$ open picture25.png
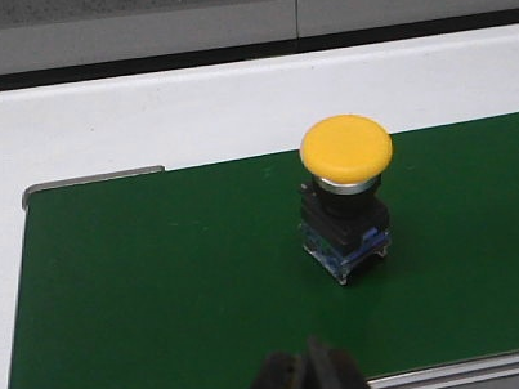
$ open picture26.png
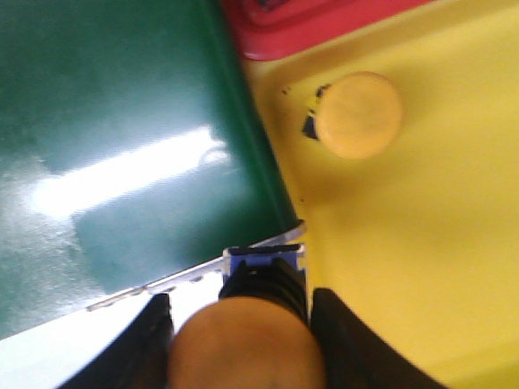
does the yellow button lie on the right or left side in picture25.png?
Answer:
Right.
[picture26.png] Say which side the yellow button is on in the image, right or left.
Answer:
Right.
